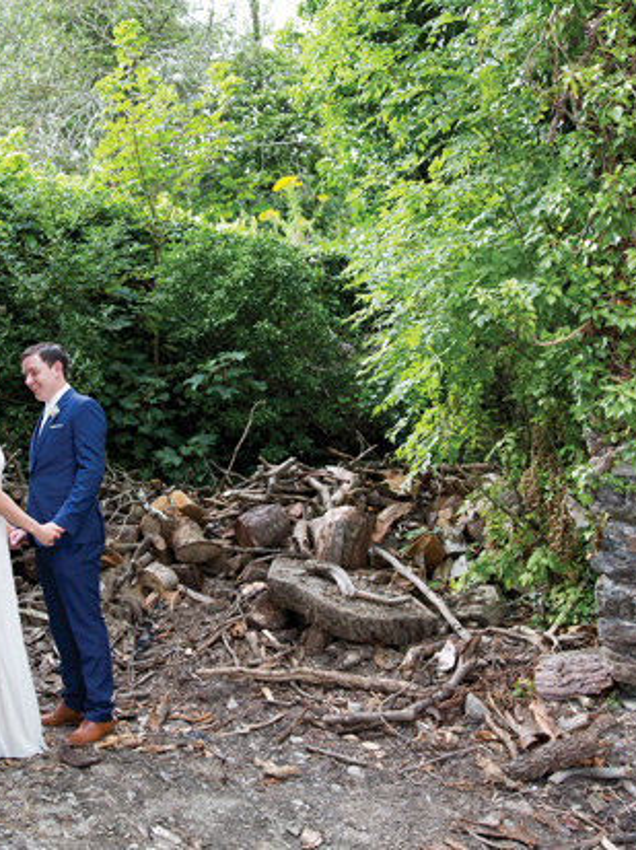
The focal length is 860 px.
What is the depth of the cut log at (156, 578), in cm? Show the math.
Edge pixels: (139, 572), (179, 587)
Physical size ~ 30.7 cm
Apparent size = sqrt((179 - 139)**2 + (587 - 572)**2) = 43 px
Distance = focal length * physical size / apparent size = 860 * 30.7 / 43 = 614.0 cm
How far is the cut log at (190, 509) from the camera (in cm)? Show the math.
Edge pixels: (169, 496), (206, 514)
Physical size ~ 32.4 cm
Apparent size = sqrt((206 - 169)**2 + (514 - 496)**2) = 41 px
Distance = focal length * physical size / apparent size = 860 * 32.4 / 41 = 679.6 cm
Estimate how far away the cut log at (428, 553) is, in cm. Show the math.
Edge pixels: (413, 565), (442, 536)
Physical size ~ 29.4 cm
Apparent size = sqrt((442 - 413)**2 + (565 - 536)**2) = 41 px
Distance = focal length * physical size / apparent size = 860 * 29.4 / 41 = 616.7 cm
